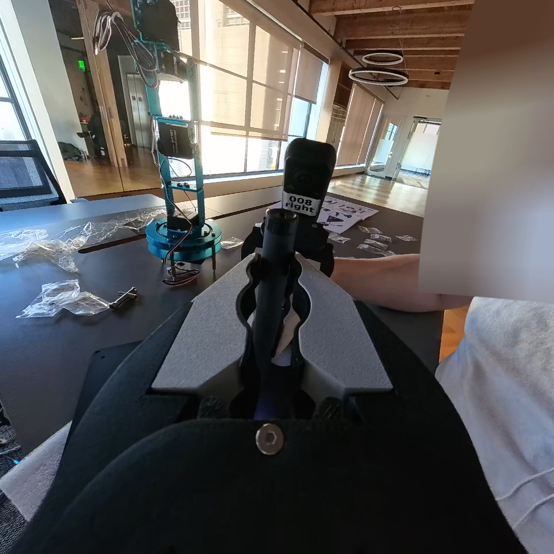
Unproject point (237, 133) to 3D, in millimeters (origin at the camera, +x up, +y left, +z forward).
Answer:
(2766, 768, 4469)

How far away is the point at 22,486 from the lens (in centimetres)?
16.6

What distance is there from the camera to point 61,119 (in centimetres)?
210.9

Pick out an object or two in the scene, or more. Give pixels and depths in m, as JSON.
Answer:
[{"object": "instruction sheet", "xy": [344, 215], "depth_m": 0.843}, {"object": "small metal wrench", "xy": [124, 297], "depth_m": 0.333}, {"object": "dark pen-shaped electric screwdriver", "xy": [269, 299], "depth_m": 0.137}, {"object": "blue robot arm kit", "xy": [183, 237], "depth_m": 0.346}, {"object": "dark table", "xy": [60, 344], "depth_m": 0.267}]

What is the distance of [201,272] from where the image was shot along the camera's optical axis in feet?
1.409

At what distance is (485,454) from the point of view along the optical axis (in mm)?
199

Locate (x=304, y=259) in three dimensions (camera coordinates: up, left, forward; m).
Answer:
(0.009, -0.015, 0.124)

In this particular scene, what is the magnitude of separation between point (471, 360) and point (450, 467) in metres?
0.274

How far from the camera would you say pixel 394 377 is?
0.217ft

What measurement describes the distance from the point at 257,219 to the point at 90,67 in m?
2.767

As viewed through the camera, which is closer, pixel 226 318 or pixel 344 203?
pixel 226 318

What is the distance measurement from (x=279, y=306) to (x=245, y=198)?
2.633 ft

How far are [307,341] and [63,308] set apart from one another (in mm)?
379

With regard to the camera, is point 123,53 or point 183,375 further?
point 123,53

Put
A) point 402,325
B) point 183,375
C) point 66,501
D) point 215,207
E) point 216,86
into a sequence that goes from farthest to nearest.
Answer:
1. point 216,86
2. point 215,207
3. point 402,325
4. point 183,375
5. point 66,501

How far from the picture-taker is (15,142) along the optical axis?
1635 mm

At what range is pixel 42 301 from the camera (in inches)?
12.39

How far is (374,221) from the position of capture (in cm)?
84.3
